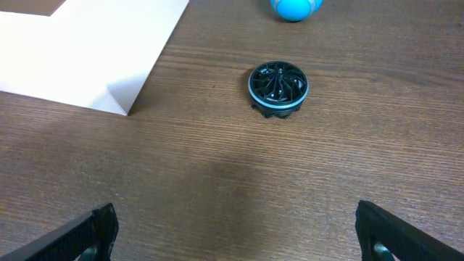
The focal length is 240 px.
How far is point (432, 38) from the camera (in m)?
0.254
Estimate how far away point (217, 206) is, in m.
0.181
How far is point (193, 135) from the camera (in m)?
0.214
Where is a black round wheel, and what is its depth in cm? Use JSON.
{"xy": [278, 82], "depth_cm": 20.6}
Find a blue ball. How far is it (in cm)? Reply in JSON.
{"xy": [293, 10], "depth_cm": 25.3}
